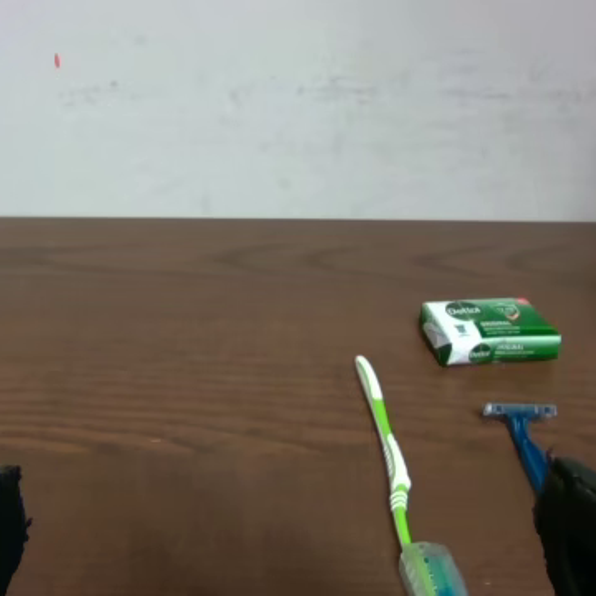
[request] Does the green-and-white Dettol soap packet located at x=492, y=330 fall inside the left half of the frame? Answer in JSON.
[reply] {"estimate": "no"}
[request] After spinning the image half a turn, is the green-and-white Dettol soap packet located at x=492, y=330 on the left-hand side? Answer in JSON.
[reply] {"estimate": "yes"}
